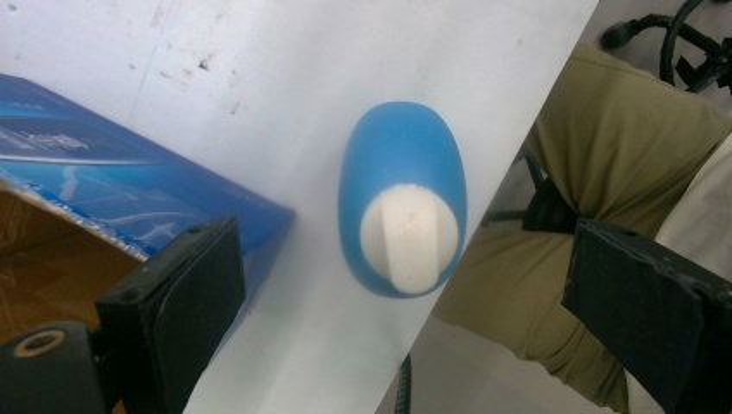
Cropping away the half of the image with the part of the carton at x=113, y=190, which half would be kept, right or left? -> right
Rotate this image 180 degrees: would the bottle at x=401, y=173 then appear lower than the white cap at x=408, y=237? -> yes
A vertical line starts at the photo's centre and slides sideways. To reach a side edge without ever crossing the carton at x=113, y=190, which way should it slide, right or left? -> right
